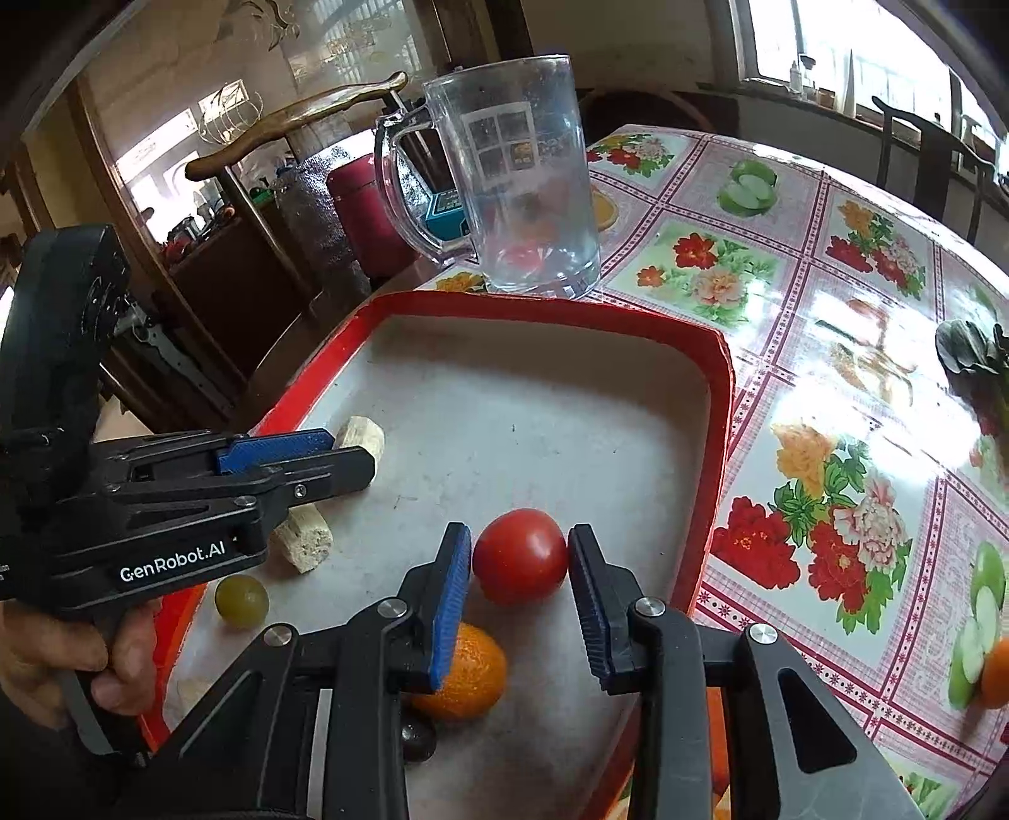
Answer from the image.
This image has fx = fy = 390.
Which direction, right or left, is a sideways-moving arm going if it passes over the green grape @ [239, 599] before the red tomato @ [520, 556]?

right

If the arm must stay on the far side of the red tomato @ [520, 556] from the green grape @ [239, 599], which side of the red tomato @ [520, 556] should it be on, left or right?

right

